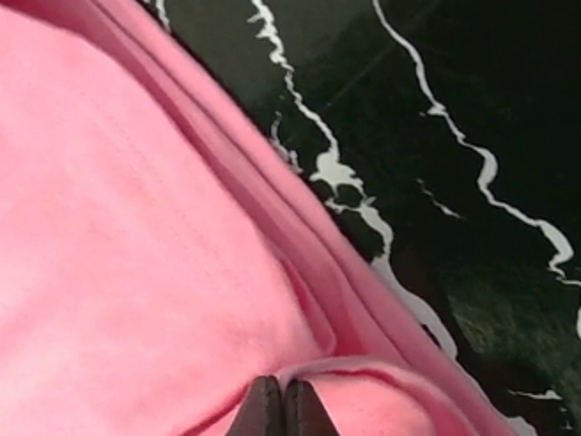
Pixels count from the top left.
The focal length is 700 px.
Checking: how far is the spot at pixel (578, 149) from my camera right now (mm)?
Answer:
144 millimetres
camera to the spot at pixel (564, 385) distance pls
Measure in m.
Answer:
0.158 metres
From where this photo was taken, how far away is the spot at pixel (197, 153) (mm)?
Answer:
174 millimetres
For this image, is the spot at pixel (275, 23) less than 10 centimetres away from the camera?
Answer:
No
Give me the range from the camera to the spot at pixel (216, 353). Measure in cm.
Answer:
19.2 centimetres
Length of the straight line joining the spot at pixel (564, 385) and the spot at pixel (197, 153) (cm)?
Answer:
10.4 centimetres
